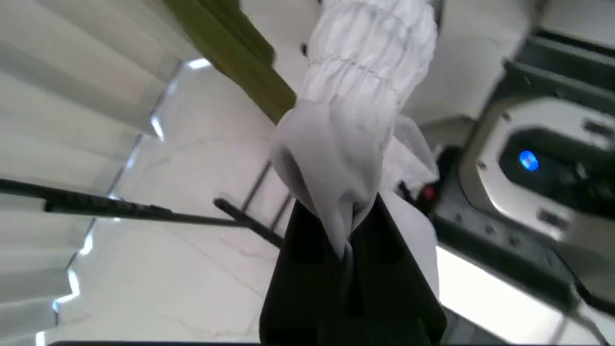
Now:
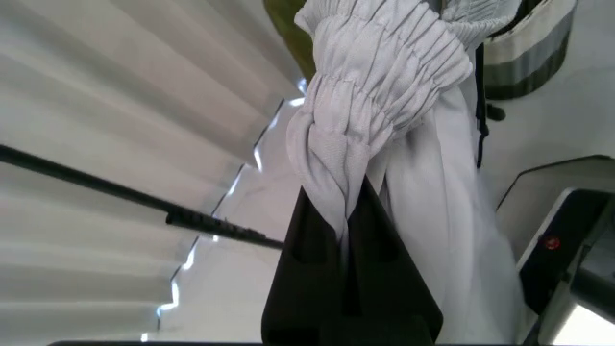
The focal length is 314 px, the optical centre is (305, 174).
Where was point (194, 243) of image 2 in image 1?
[91, 225]
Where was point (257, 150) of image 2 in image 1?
[155, 118]
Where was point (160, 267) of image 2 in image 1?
[50, 258]
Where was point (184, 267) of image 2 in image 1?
[81, 253]
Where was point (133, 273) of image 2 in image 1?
[12, 269]
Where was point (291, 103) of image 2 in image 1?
[190, 65]
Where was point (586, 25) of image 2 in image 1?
out of view
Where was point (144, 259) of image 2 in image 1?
[26, 251]
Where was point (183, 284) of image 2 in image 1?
[82, 272]
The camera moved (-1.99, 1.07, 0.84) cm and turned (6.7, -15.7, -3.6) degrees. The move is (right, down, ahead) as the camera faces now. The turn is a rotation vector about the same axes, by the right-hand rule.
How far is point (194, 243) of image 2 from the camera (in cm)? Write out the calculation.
Match in image 1: (91, 225)
Lens distortion: small
Without the rotation = (91, 225) rotated by (-6.7, 15.7, 3.6) degrees = (193, 245)
Parallax in y = 245 - 243 = 2 px, too small to triangulate
Depth by eye ≈ 161.1 cm
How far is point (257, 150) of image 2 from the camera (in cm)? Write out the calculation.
Match in image 1: (155, 118)
Lens distortion: small
Without the rotation = (155, 118) rotated by (-6.7, 15.7, 3.6) degrees = (254, 153)
Parallax in x = 254 - 257 = -3 px, too small to triangulate
Depth by eye ≈ 163.0 cm
